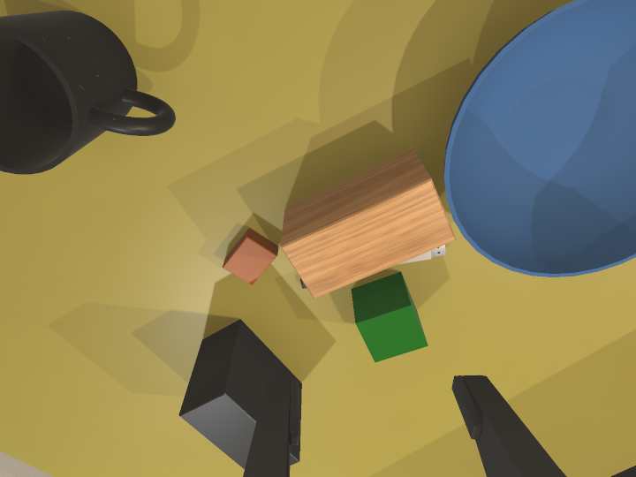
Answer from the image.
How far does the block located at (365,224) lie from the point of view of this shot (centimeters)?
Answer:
28.3 centimeters
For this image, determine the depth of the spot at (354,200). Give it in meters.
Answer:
0.293 meters
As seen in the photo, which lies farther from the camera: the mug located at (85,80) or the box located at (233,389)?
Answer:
the box
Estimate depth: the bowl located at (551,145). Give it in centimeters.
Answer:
31.4 centimeters
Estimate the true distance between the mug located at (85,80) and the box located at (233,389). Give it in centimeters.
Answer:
22.8 centimeters
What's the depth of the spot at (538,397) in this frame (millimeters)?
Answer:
449 millimeters
